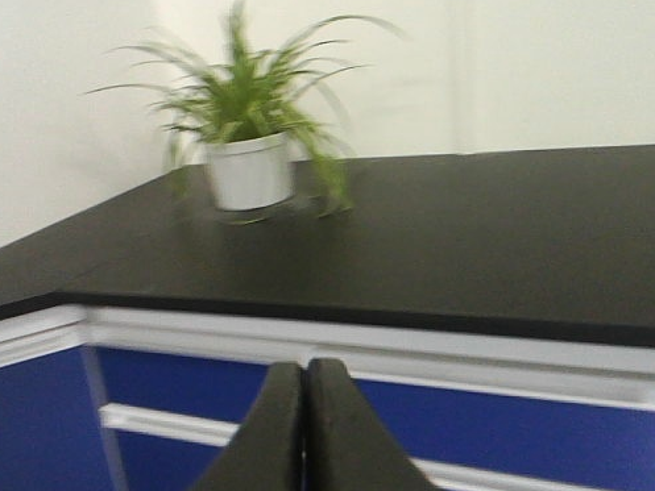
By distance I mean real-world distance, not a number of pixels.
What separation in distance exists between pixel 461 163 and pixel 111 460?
2.691 ft

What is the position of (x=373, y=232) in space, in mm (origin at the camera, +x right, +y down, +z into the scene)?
(68, -20, 960)

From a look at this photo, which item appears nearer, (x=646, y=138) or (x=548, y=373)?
(x=548, y=373)

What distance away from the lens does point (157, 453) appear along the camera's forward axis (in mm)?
1012

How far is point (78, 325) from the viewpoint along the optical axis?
0.948 meters

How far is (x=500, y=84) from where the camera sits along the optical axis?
1303mm

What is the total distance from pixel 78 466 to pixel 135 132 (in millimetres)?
761

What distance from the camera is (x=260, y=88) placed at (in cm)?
111.5

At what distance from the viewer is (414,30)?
4.338ft

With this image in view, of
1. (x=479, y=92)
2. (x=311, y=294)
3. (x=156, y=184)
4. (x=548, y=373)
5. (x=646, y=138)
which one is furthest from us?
(x=156, y=184)

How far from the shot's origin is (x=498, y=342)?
0.712 meters

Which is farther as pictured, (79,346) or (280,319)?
(79,346)

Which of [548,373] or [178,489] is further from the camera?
[178,489]

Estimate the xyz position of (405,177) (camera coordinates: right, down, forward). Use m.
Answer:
(0.148, -0.131, 1.236)

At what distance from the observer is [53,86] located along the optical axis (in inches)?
49.02

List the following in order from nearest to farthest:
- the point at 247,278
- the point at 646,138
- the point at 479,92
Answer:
the point at 247,278, the point at 646,138, the point at 479,92

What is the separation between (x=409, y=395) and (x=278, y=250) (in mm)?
296

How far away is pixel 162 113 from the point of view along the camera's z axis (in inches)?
60.69

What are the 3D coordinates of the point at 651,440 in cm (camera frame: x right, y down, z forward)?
(33.5, 20.2, 69.1)

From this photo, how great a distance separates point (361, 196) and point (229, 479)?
3.516ft

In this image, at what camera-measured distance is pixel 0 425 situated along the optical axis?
0.947m

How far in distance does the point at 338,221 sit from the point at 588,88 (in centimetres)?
57.9

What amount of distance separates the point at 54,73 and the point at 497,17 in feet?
2.824
